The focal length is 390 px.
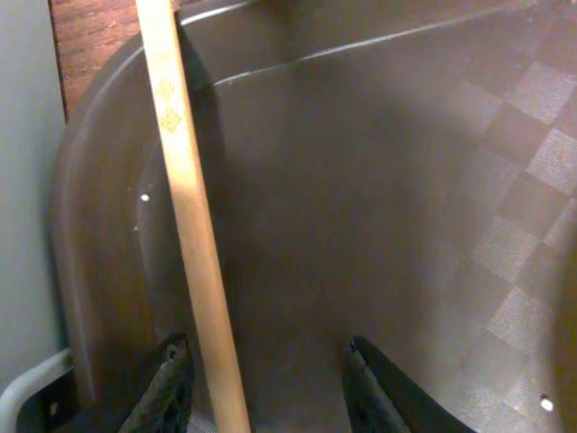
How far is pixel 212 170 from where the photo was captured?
0.331 feet

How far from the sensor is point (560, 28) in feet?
0.32

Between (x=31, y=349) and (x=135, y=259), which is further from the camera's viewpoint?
(x=135, y=259)

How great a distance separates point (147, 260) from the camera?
0.10 meters

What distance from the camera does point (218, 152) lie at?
101 millimetres

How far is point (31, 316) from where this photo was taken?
3.19 inches

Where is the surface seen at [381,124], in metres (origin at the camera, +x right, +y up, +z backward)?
(0.023, 0.023, -0.099)

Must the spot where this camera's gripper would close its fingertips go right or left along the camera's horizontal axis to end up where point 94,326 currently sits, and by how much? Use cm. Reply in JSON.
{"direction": "left", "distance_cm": 4.1}

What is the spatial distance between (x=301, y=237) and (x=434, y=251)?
0.03m

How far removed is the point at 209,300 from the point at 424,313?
52mm

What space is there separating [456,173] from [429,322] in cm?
3.7

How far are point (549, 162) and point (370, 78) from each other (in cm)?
4.7

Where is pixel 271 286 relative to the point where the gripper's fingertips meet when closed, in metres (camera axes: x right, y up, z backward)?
(0.001, 0.016, -0.003)

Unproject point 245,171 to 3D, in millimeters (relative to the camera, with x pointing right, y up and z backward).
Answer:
(-11, 12, -100)

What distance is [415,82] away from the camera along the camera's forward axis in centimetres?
9.9

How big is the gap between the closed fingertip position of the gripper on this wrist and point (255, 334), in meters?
0.006

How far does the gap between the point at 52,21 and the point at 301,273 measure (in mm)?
101

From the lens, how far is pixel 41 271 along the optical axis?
0.09 meters

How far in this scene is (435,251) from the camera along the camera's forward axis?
9.6cm

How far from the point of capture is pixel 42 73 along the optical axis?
0.328ft

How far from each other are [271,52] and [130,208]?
0.180 feet

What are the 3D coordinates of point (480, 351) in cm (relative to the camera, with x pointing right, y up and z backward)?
(4.6, -3.2, -9.5)
